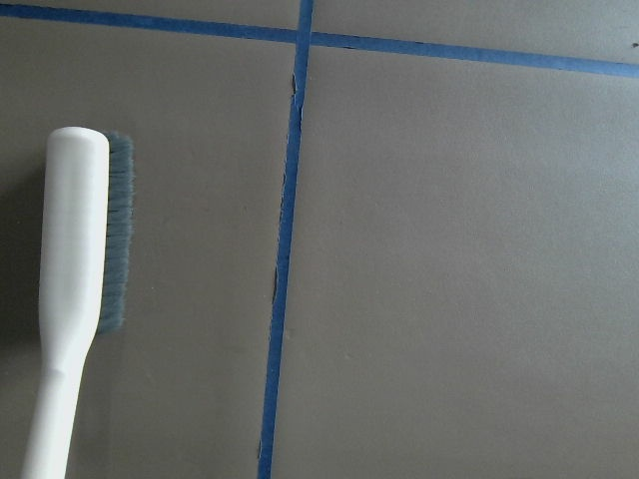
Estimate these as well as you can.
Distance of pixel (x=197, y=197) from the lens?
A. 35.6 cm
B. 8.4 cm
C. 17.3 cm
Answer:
A. 35.6 cm
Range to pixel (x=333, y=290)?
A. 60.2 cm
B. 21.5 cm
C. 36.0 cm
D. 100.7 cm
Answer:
C. 36.0 cm
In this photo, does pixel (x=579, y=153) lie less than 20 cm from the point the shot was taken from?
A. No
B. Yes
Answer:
A. No
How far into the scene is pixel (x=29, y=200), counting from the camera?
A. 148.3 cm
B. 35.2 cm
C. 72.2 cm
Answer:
B. 35.2 cm
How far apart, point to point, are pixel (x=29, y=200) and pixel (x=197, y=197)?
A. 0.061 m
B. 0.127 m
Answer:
B. 0.127 m
